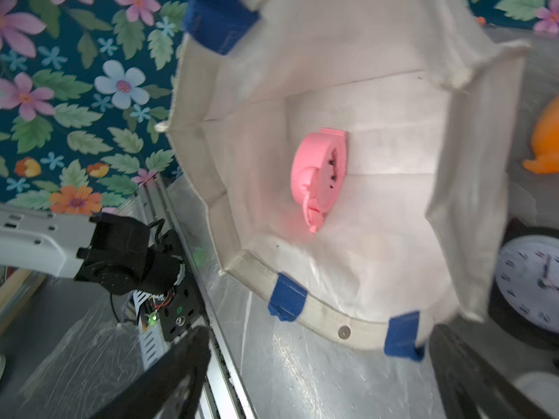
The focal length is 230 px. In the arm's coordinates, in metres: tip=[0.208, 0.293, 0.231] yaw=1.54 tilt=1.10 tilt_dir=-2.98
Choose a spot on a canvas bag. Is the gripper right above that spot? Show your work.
Canvas bag: at (366, 90)
Going straight down, the gripper lands at: (379, 364)
Gap right in the image ≈ 0.039 m, ignoring height (the point only appears left of the landing spot because of the viewpoint)
Gap up in the image ≈ 0.252 m
Image right, in the arm's axes = (cos(yaw), sin(yaw)) = (cos(1.54), sin(1.54)) = (0.031, 1.000)
Image up, in the arm's axes = (-sin(yaw), cos(yaw)) = (-1.000, 0.031)
Move = gap right · image right + gap up · image up = 0.039 · (0.031, 1.000) + 0.252 · (-1.000, 0.031) = (-0.251, 0.047) m
Target = tip + move = (0.208, 0.293) + (-0.251, 0.047) = (-0.043, 0.340) m
Length of the move = √((-0.251)² + 0.047²) = 0.255 m
Lined up (within 0.02 m)? 0.255 ≥ 0.02, so no
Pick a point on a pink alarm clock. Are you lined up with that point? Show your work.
Pink alarm clock: at (319, 177)
Going straight down, the gripper lands at: (379, 364)
Gap right in the image ≈ -0.032 m
Gap up in the image ≈ 0.173 m
Image right, in the arm's axes = (cos(yaw), sin(yaw)) = (cos(1.54), sin(1.54)) = (0.031, 1.000)
Image up, in the arm's axes = (-sin(yaw), cos(yaw)) = (-1.000, 0.031)
Move = gap right · image right + gap up · image up = -0.032 · (0.031, 1.000) + 0.173 · (-1.000, 0.031) = (-0.174, -0.027) m
Target = tip + move = (0.208, 0.293) + (-0.174, -0.027) = (0.034, 0.266) m
Length of the move = √((-0.174)² + (-0.027)²) = 0.176 m
Lined up (within 0.02 m)? 0.176 ≥ 0.02, so no
